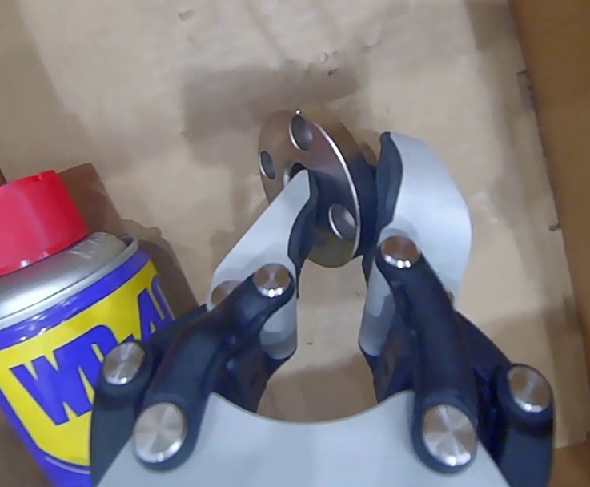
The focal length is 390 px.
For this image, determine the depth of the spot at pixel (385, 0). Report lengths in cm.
11.9 centimeters
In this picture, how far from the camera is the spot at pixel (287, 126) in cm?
12.4 centimeters
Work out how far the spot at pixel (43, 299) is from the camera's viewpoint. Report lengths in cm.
12.4 centimeters
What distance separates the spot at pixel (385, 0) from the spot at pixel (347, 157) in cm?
6.2 centimeters
